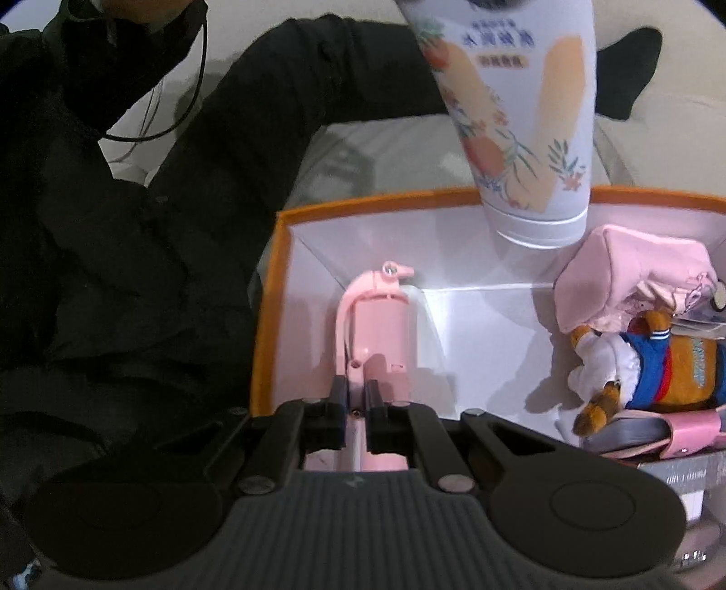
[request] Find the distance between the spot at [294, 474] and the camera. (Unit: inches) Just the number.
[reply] 2.3
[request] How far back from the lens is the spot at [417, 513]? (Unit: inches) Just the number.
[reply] 1.9
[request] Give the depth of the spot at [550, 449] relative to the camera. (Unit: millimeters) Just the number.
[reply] 65
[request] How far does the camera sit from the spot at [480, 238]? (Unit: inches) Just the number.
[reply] 6.7
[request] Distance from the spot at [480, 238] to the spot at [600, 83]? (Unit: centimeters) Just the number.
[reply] 33.4
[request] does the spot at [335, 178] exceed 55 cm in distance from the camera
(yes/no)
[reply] No.
